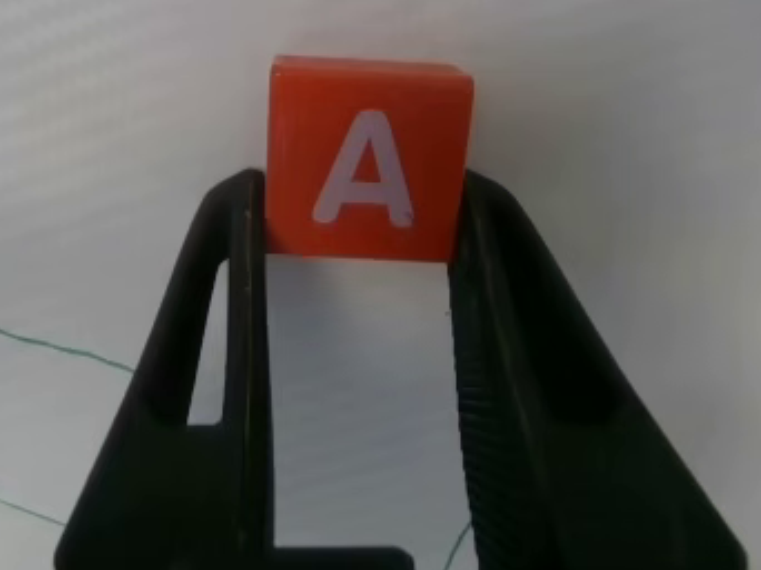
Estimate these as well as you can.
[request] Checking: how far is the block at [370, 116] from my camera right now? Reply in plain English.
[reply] The estimated depth of the block at [370, 116] from the camera is 101 mm.
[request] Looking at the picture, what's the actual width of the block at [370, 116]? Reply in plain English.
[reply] A gripper closing on the block at [370, 116] needs an opening of about 28 mm.
